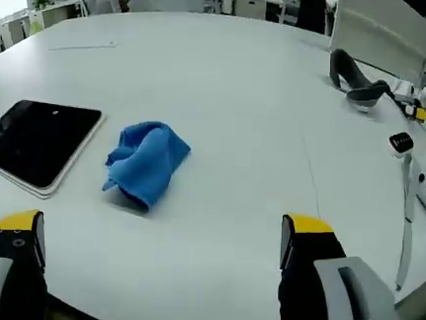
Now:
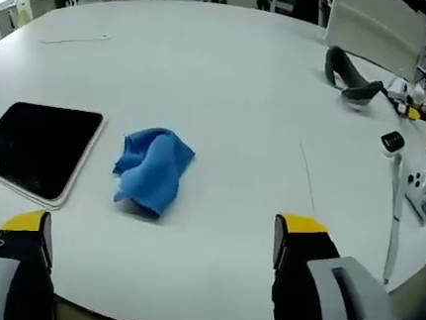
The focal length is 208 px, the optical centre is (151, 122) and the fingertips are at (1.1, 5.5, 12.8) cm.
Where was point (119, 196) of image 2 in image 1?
[107, 185]
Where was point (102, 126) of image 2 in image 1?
[100, 122]
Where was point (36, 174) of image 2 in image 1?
[30, 165]
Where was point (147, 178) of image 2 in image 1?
[137, 168]
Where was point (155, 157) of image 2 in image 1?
[147, 149]
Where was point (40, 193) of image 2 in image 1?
[32, 182]
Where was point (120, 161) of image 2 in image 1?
[113, 153]
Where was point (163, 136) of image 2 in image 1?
[158, 129]
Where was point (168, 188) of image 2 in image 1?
[159, 179]
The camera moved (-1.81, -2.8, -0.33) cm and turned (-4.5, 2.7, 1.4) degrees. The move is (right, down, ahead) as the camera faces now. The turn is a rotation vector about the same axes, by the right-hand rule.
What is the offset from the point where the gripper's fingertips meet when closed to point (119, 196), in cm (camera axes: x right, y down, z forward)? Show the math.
Match in image 1: (107, 185)
Lens distortion: small
Corrected for the turn = (107, 185) rotated by (4.5, -2.7, -1.4) degrees = (99, 169)
Disparity in y = 169 − 196 = -27 px
Pixels from centre = 169 − 122 = 47 px
Depth = (focal length × move down − pixels from centre × move ahead) / disparity = (208 × (-2.8) − 47 × (-0.33)) / (-27) = (-582.4 − (-15.51)) / (-27) = -566.89 / (-27) = 21.0 cm
Right of the camera ≈ -3.4 cm
Down from the camera ≈ 7.8 cm
From the fingertips = (right, down, depth) − fingertips = (-3.4, 7.8, 21.0) − (1.1, 5.5, 12.8) = (-4.5, 2.3, 8.2) cm
If I closed now, would that point be between the fingertips? no
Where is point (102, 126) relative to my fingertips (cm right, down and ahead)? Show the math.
Match in image 1: (100, 122)
Lens distortion: small
Corrected for the turn = (100, 122) rotated by (4.5, -2.7, -1.4) degrees = (89, 107)
Disparity in y = 107 − 126 = -19 px
Pixels from centre = 107 − 122 = -15 px
Depth = (focal length × move down − pixels from centre × move ahead) / disparity = (208 × (-2.8) − (-15) × (-0.33)) / (-19) = (-582.4 − 4.95) / (-19) = -587.35 / (-19) = 30.9 cm
Right of the camera ≈ -7.4 cm
Down from the camera ≈ 0.5 cm
From the fingertips = (right, down, depth) − fingertips = (-7.4, 0.5, 30.9) − (1.1, 5.5, 12.8) = (-8.5, -5.0, 18.1) cm
If I closed now, would that point be between the fingertips? no
